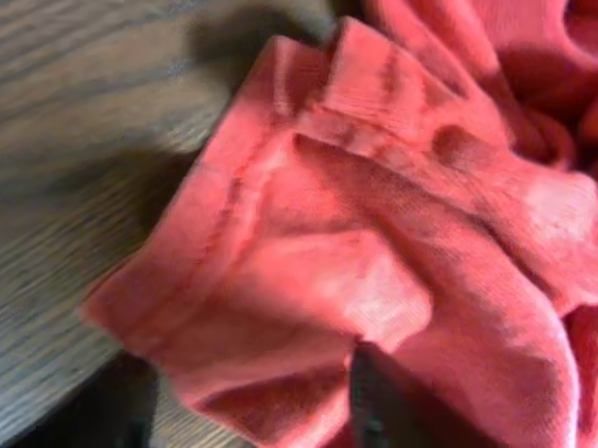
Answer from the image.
Tell me the along-axis distance from the gripper's tips to the red cloth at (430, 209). Roughly is fine. Answer in a sentence.
The gripper's remaining advance to be level with the red cloth is 1 cm.
With depth held fixed, what translation aligns the gripper with the red cloth? Roughly is fine. Answer in a sentence.
To point right at the red cloth, I need to shift 4 cm right and 3 cm up.
